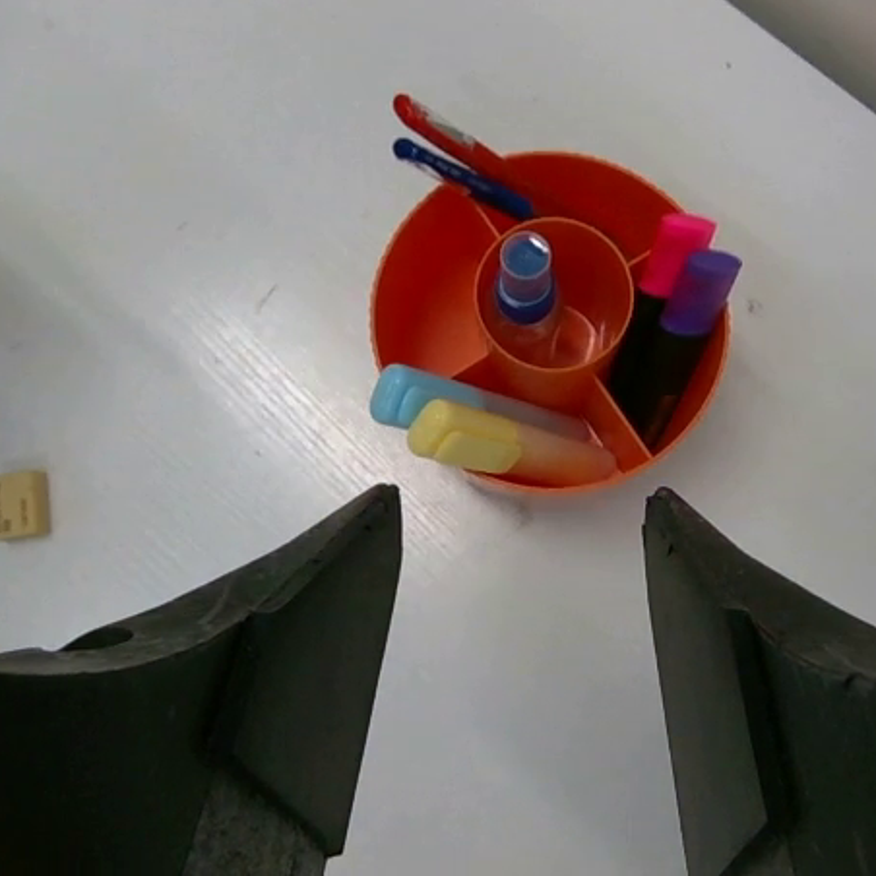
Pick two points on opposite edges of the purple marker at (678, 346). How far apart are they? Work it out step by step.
Real span ≈ 2.2 cm
Edges: (654, 335), (700, 356)
Span in the image = sqrt((700 - 654)^2 + (356 - 335)^2) = 51 px
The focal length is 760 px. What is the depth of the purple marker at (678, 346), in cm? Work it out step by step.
Distance = focal length * real span / span in the image = 760 * 2.2 / 51 = 32.8 cm
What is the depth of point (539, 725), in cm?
37.1
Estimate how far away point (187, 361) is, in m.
0.401
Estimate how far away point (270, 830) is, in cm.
8.4
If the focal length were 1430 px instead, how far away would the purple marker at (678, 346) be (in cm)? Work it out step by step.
Distance = focal length * real span / span in the image = 1430 * 2.2 / 51 = 61.7 cm
